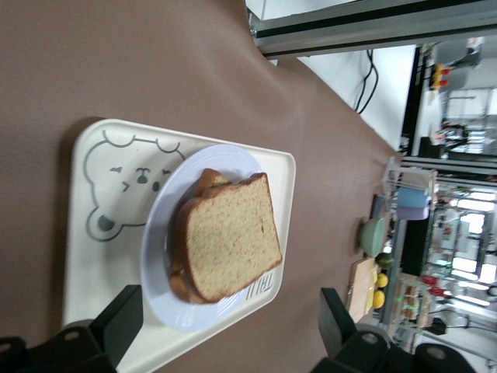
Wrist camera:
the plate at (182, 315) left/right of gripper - left
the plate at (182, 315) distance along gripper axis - 15.9 centimeters
